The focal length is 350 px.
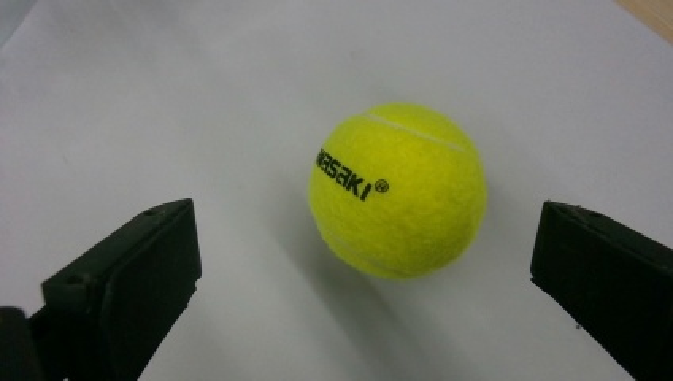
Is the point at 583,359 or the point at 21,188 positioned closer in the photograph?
the point at 583,359

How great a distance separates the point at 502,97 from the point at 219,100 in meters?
0.151

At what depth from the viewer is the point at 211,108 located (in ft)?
0.596

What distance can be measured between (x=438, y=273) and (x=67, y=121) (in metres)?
0.203

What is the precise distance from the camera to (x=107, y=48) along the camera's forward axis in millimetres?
193

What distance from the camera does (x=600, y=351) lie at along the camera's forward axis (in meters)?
0.147

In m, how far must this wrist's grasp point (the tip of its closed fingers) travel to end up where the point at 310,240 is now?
0.056

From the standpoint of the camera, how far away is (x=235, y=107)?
0.596 ft

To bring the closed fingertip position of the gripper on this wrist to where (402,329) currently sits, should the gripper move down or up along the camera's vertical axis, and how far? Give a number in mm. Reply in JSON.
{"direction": "down", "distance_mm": 54}

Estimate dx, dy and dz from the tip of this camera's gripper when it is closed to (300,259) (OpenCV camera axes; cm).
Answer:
(-2.5, 2.5, 4.6)

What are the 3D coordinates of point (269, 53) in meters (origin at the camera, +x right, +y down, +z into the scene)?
(-0.037, -0.076, 0.192)

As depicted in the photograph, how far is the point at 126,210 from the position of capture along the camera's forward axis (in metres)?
0.166

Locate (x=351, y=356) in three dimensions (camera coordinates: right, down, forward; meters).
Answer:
(0.007, 0.071, 0.147)

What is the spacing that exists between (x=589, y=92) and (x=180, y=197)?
0.723 feet

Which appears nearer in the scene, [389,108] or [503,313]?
[389,108]

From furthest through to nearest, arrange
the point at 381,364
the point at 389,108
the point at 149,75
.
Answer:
the point at 149,75 > the point at 381,364 > the point at 389,108

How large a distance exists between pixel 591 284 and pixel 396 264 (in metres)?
0.051

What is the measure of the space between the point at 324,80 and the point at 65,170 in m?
0.139

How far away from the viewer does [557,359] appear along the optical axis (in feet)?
0.481

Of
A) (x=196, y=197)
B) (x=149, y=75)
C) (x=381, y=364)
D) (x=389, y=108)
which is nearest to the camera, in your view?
(x=389, y=108)

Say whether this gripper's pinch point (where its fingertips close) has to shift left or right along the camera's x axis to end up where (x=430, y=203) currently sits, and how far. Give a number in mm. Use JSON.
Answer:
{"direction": "right", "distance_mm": 19}

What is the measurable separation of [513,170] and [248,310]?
0.143m

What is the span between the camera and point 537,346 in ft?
0.486

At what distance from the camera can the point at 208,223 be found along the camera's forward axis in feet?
0.537

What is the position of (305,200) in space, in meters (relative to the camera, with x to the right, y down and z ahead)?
(-0.015, 0.005, 0.167)

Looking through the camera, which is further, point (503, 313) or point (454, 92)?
point (454, 92)

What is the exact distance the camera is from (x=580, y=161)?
6.82 inches
